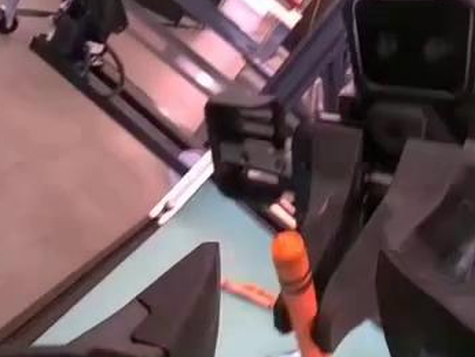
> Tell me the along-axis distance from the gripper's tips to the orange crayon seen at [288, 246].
Looks like 0.3 in.
